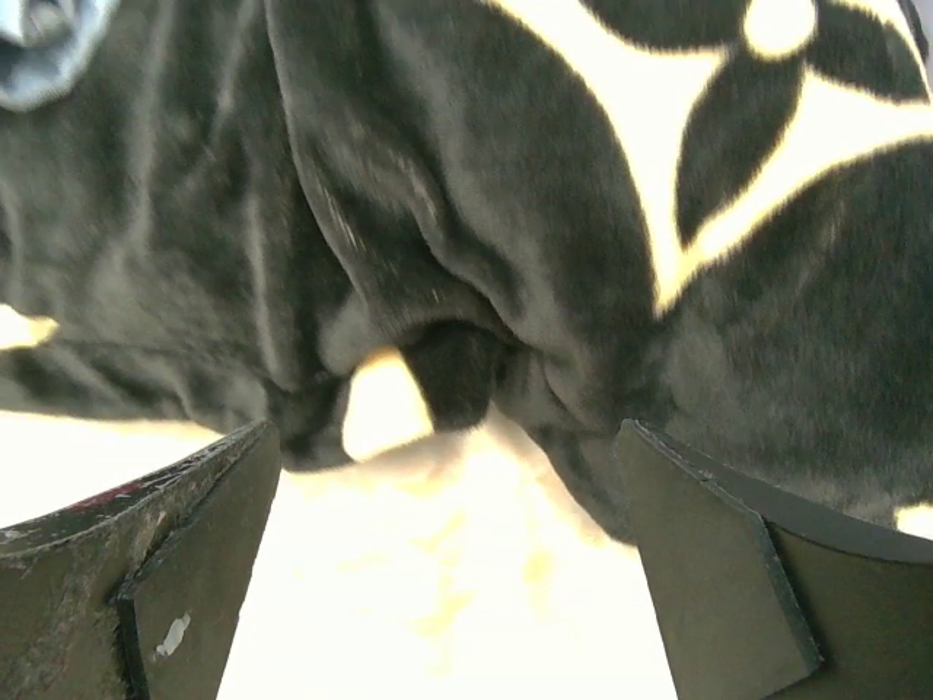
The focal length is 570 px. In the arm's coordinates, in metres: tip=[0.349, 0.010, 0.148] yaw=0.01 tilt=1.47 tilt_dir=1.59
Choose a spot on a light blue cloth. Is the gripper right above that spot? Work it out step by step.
Light blue cloth: pixel (50, 37)
Where the gripper would land: (488, 563)
Error right in the image ≈ -0.122 m
Error up in the image ≈ 0.115 m
Image right, in the arm's axes = (cos(yaw), sin(yaw)) = (cos(0.01), sin(0.01)) = (1.000, 0.010)
Image up, in the arm's axes = (-sin(yaw), cos(yaw)) = (-0.010, 1.000)
Move = error right × image right + error up × image up = -0.122 × (1.000, 0.010) + 0.115 × (-0.010, 1.000) = (-0.123, 0.114) m
New position = tip + move = (0.349, 0.010) + (-0.123, 0.114) = (0.226, 0.124) m
Distance to move = √((-0.123)² + 0.114²) = 0.168 m
Lined up (within 0.02 m)? 0.168 ≥ 0.02, so no
